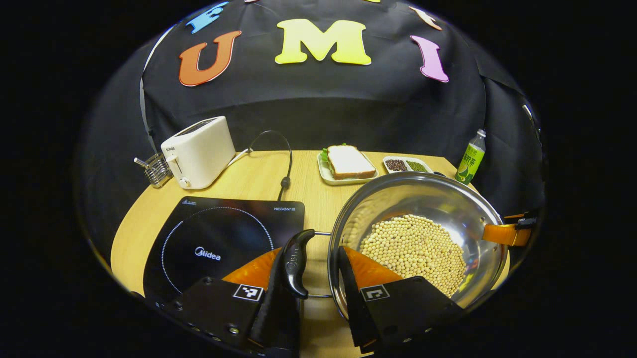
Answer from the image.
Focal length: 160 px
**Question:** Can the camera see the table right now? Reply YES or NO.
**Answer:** YES

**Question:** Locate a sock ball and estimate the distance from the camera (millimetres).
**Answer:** I'd need a view that shows the sock ball, and this one doesn't.

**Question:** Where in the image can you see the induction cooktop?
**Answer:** 219,243

